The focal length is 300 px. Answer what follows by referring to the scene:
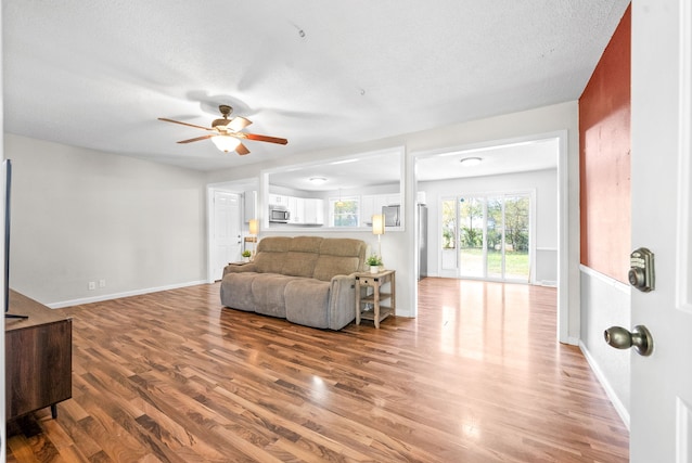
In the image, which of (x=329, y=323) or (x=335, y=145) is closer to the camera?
(x=329, y=323)

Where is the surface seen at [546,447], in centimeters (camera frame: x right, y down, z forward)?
(106, 114, 159)

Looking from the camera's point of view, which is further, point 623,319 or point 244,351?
point 244,351

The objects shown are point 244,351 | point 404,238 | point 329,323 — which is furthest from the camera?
point 404,238

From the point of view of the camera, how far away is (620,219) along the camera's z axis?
191 centimetres

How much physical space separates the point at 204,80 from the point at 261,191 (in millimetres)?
2951

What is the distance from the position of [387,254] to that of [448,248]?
362cm

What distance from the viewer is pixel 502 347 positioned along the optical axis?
2906 millimetres

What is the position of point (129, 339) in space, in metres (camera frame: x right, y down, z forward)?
(-2.24, 1.12, 3.11)

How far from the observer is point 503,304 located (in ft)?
15.1

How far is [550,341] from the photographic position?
306cm

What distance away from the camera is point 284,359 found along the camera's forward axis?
2.66 meters

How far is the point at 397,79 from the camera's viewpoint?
103 inches

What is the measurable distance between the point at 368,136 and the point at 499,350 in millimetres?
2972

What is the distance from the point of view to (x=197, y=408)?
6.37 ft

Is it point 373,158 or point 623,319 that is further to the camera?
point 373,158

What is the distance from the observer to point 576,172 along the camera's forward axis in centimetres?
296

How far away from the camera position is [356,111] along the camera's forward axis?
3264 mm

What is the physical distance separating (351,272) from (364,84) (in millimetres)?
2241

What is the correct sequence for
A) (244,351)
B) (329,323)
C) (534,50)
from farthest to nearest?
(329,323) > (244,351) > (534,50)

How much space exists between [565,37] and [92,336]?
16.3 feet

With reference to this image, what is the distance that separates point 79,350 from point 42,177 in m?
2.90

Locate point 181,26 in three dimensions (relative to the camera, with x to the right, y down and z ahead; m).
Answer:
(-1.06, -1.32, 1.94)
